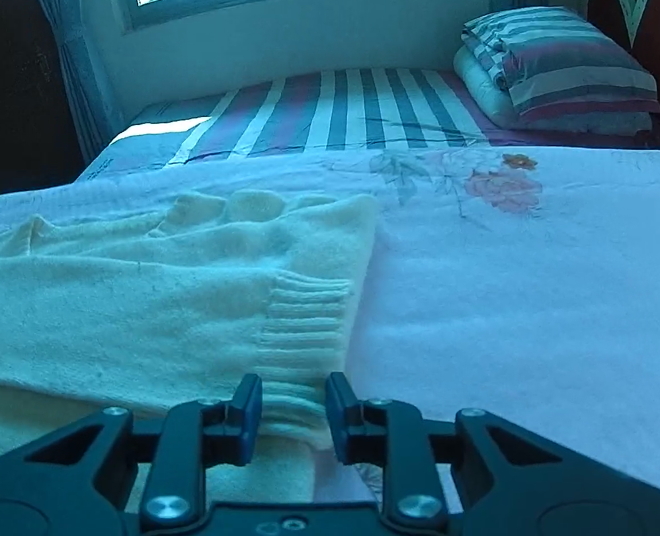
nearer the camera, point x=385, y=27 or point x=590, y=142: point x=590, y=142
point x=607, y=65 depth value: 0.88 m
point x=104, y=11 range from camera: 1.43 m
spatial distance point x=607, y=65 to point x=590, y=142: 0.23 m
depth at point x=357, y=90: 1.44 m
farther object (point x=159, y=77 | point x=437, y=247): point x=159, y=77
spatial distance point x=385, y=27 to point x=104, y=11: 1.21 m
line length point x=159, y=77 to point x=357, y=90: 0.90 m
